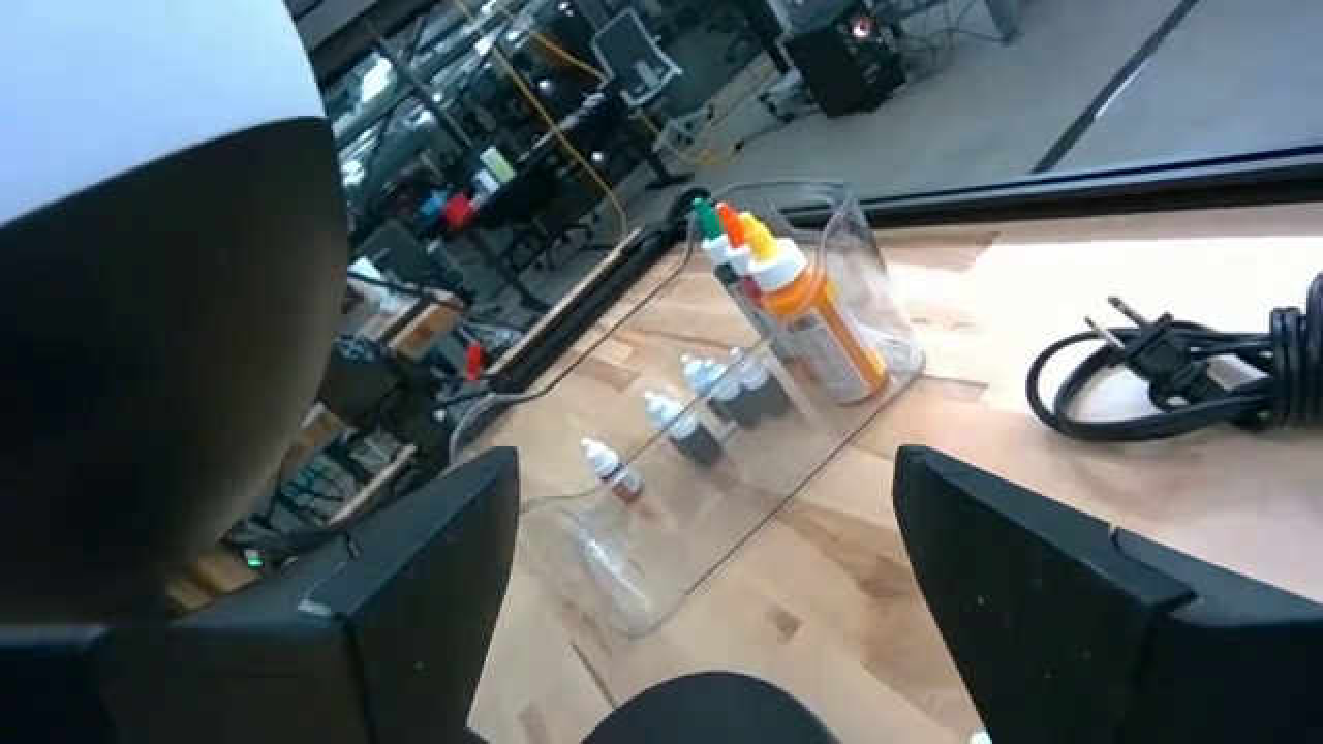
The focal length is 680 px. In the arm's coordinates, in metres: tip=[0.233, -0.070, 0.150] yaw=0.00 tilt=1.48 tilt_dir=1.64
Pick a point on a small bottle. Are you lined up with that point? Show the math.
Small bottle: pixel (604, 472)
Spot straight below the gripper: below the picture
Offset right in the picture: about -0.155 m
Offset up in the picture: about 0.268 m
Picture right, in the arm's axes = (cos(yaw), sin(yaw)) = (cos(0.00), sin(0.00)) = (1.000, 0.000)
Picture up, in the arm's axes = (-sin(yaw), cos(yaw)) = (0.000, 1.000)
Move = offset right * picture right + offset up * picture up = -0.155 * (1.000, 0.000) + 0.268 * (0.000, 1.000) = (-0.155, 0.268) m
New position = tip + move = (0.233, -0.070) + (-0.155, 0.268) = (0.078, 0.198) m
Length of the move = sqrt((-0.155)^2 + 0.268^2) = 0.310 m
Lined up (within 0.02 m)? 0.310 >= 0.02, so no
